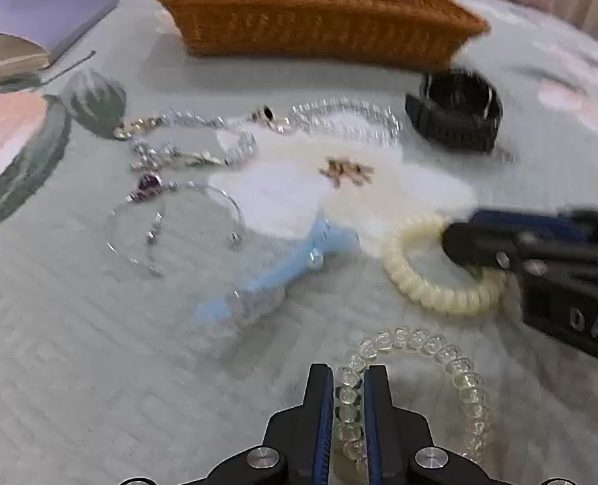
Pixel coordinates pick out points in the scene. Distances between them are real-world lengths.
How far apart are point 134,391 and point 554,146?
0.33 meters

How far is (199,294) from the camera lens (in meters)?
0.15

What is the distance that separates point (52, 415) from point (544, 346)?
18.8cm

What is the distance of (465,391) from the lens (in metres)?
0.12

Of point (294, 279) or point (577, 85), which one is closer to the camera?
point (294, 279)

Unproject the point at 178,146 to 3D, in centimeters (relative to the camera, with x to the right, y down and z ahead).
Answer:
(-6.7, -5.3, 22.0)

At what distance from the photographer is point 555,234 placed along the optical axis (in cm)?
13.8

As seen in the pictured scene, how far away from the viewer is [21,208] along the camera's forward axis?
17.8 centimetres

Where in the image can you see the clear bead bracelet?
[454, 375]

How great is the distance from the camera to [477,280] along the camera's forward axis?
6.65 inches

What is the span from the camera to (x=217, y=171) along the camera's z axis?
20.6 centimetres

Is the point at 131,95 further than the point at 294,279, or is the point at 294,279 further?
the point at 131,95

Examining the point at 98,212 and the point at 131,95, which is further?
the point at 131,95

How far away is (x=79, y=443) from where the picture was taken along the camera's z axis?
10.6 centimetres

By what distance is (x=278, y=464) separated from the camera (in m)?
0.07

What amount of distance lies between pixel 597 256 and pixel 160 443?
0.14 m

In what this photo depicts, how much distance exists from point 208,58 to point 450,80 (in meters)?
0.19

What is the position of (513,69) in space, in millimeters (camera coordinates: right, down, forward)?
(257, -220, 432)
